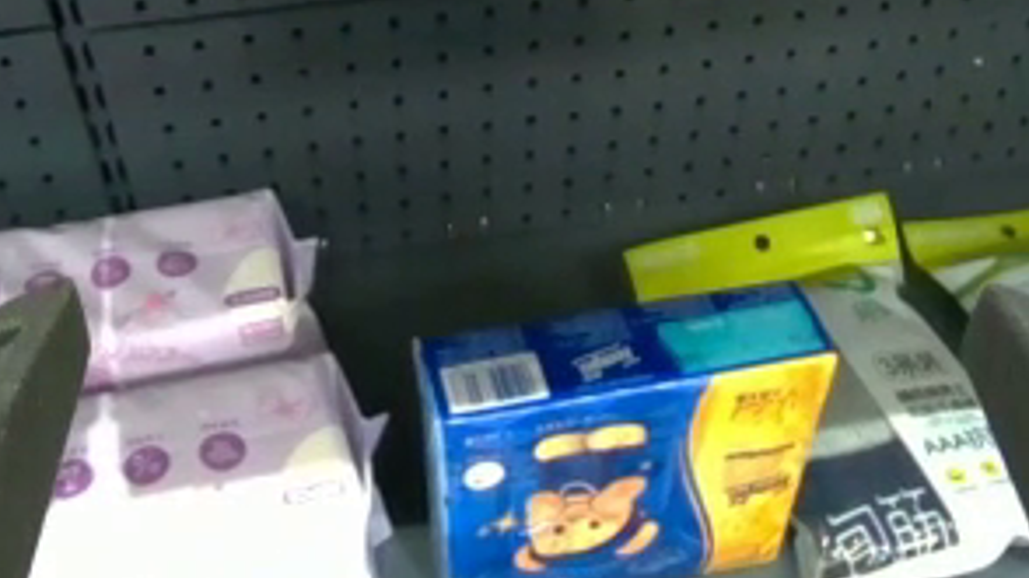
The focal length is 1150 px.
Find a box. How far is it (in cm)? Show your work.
Location: (624, 418)
Opposite edges: (432, 480), (815, 419)
Span in the image = sqrt((815 - 432)^2 + (480 - 419)^2) = 388 px
True span ≈ 16.1 cm
Distance from the camera = focal length * true span / span in the image = 1150 * 16.1 / 388 = 47.7 cm
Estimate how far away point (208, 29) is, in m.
0.607
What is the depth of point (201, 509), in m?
0.469
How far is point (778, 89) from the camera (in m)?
0.693
